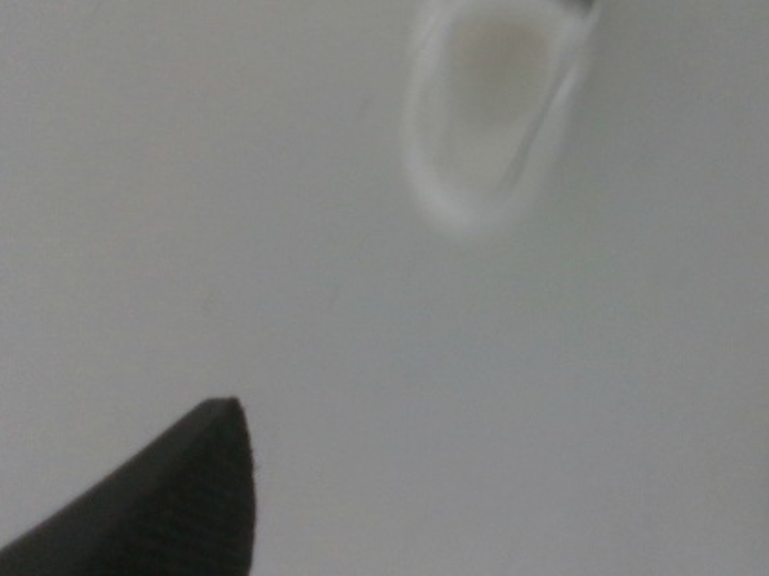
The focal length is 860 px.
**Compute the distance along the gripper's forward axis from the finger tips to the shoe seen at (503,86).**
14.7 centimeters

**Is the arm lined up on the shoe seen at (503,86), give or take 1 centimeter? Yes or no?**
No

